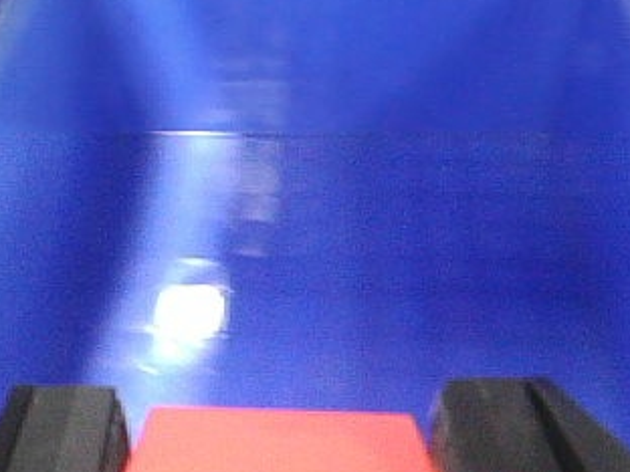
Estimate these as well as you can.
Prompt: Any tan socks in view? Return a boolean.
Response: false

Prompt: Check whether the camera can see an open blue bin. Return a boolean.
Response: true

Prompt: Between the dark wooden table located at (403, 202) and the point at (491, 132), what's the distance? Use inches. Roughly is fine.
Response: I'd need a view that shows the dark wooden table, and this one doesn't.

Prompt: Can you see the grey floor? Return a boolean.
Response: false

